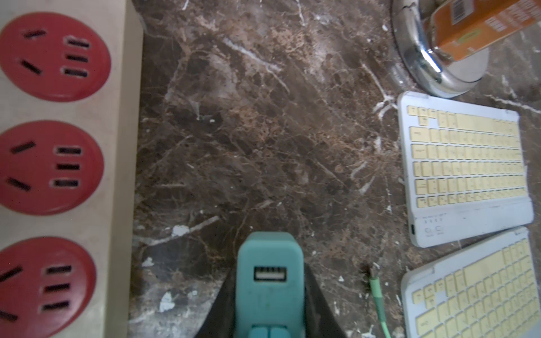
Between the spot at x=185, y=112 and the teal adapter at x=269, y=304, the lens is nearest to the teal adapter at x=269, y=304.
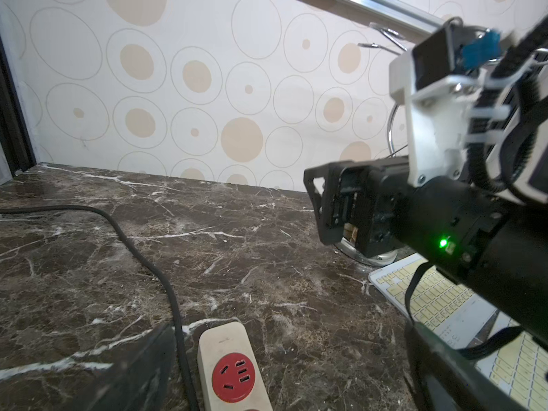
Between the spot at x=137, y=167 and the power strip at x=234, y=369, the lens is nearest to the power strip at x=234, y=369.
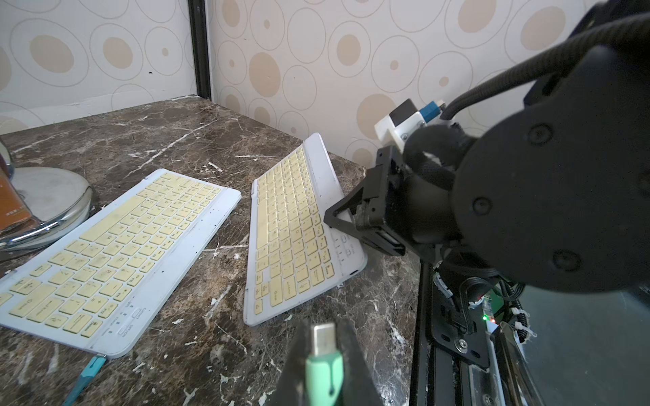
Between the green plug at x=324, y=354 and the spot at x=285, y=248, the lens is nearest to the green plug at x=324, y=354.
